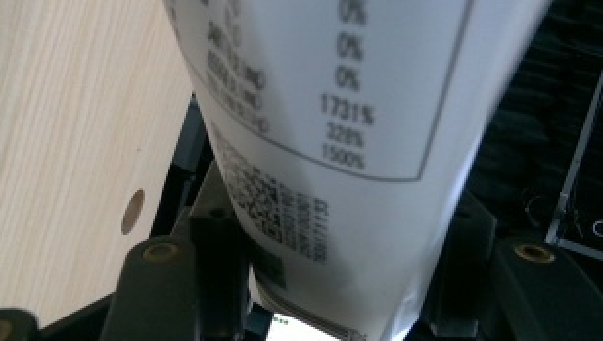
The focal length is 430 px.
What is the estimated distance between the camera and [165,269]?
0.219 ft

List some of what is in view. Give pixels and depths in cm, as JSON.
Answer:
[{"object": "pouch", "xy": [339, 106], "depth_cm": 5.0}]

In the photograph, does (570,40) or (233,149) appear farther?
(570,40)

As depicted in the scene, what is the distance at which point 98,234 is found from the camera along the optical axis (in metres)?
0.360

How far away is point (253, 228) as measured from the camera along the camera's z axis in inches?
2.99

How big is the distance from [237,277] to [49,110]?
207 millimetres

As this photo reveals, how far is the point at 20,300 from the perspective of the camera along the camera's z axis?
0.267m

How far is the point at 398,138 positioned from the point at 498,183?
97.11 inches

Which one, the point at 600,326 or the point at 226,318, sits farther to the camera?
the point at 226,318

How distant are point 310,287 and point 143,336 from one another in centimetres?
3.3

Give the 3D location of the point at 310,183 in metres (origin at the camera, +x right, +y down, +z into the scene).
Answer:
(0.001, 0.002, 0.060)

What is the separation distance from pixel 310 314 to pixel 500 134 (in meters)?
2.393

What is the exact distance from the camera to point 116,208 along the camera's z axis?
38.2 centimetres

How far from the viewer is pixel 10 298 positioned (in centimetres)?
25.4

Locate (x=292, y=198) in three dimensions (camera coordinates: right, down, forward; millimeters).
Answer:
(-1, 4, 64)

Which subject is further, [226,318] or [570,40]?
[570,40]

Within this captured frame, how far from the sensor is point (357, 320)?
0.083 meters

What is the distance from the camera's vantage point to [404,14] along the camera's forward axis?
4.1 centimetres
